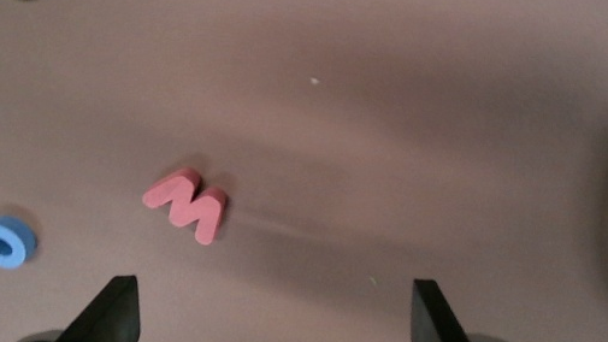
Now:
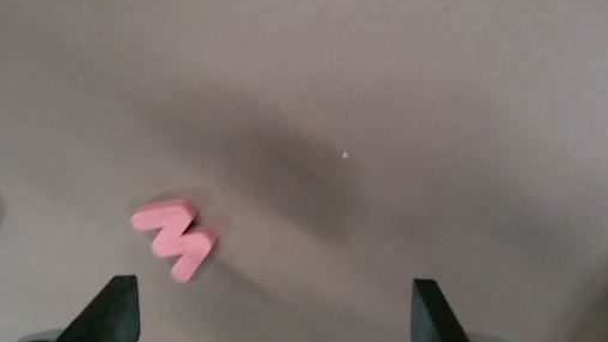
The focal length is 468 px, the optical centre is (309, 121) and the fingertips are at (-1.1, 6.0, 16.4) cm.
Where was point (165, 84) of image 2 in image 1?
[129, 67]
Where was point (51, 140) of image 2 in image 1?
[51, 150]
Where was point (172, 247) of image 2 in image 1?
[188, 215]
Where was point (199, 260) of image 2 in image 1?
[215, 220]
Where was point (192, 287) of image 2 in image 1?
[218, 245]
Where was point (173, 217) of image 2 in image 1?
[178, 187]
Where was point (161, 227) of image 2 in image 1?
[171, 200]
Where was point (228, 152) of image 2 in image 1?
[208, 112]
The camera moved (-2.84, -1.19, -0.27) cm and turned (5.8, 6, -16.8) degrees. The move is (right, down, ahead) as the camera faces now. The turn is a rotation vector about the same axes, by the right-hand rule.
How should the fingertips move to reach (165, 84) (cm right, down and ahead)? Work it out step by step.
Match in image 1: (129, 67)
Lens distortion: small
Without the rotation = (129, 67) rotated by (-5.8, -6, 16.8) degrees = (91, 54)
Disparity in x = 91 - 165 = -74 px
Pixels from centre = 91 - 309 = -218 px
Depth = (focal length * move right - pixels from centre * move ahead) / disparity = (468 * (-2.84) - (-218) * (-0.27)) / (-74) = (-1329.12 - 58.86) / (-74) = -1387.98 / (-74) = 18.8 cm
Right of the camera = (x - centre x) * depth / focal length = (165 - 309) * 18.8 / 468 = -5.8 cm
Down from the camera = (y - centre y) * depth / focal length = (84 - 121) * 18.8 / 468 = -1.5 cm
Offset = (right, down, depth) - fingertips = (-5.8, -1.5, 18.8) - (-1.1, 6.0, 16.4) = (-4.7, -7.5, 2.4) cm
Between the fingers? no
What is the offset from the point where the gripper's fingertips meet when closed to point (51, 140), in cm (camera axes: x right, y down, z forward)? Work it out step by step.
Match in image 1: (51, 150)
Lens distortion: small
Without the rotation = (51, 150) rotated by (-5.8, -6, 16.8) degrees = (-22, 112)
Disparity in x = -22 - 51 = -73 px
Pixels from centre = -22 - 309 = -331 px
Depth = (focal length * move right - pixels from centre * move ahead) / disparity = (468 * (-2.84) - (-331) * (-0.27)) / (-73) = (-1329.12 - 89.37) / (-73) = -1418.49 / (-73) = 19.4 cm
Right of the camera = (x - centre x) * depth / focal length = (51 - 309) * 19.4 / 468 = -10.7 cm
Down from the camera = (y - centre y) * depth / focal length = (140 - 121) * 19.4 / 468 = 0.8 cm
Offset = (right, down, depth) - fingertips = (-10.7, 0.8, 19.4) - (-1.1, 6.0, 16.4) = (-9.6, -5.2, 3.0) cm
Between the fingers? no
